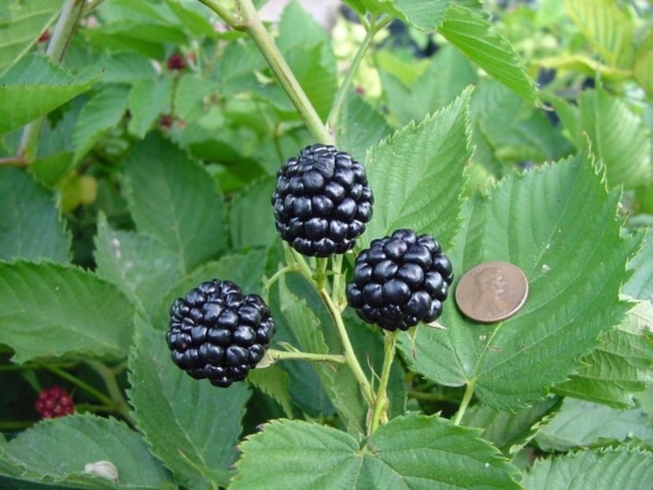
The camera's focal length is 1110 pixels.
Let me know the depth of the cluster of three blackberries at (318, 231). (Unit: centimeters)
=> Its depth is about 26.0 centimeters.
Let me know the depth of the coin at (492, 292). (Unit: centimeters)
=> Its depth is about 29.2 centimeters.
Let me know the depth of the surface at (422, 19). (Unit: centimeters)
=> Its depth is about 27.9 centimeters.
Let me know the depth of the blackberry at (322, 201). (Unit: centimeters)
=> Its depth is about 26.0 centimeters.
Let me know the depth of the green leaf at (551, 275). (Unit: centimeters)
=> Its depth is about 29.3 centimeters.
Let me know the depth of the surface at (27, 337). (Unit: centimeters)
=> Its depth is about 32.8 centimeters.
